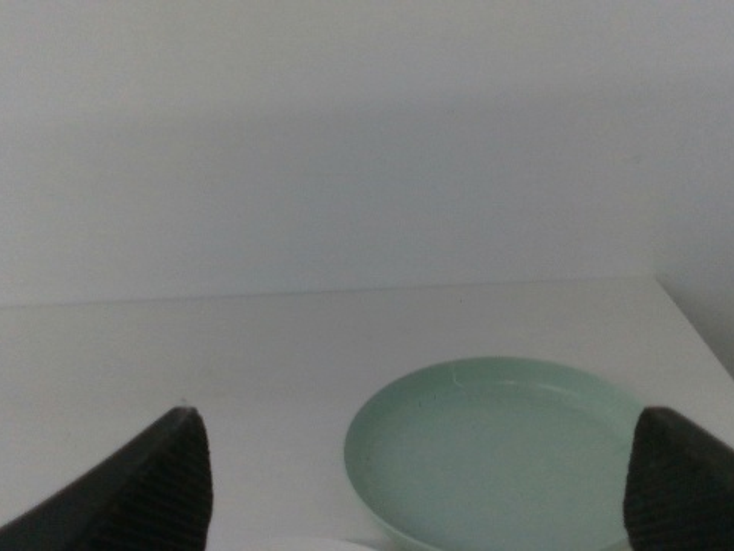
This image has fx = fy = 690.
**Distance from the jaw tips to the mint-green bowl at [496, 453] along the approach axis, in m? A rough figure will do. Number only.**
0.26

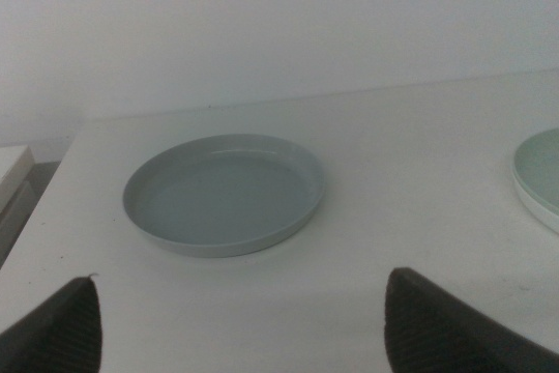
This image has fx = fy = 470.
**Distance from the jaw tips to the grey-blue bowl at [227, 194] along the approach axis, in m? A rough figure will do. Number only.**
0.31

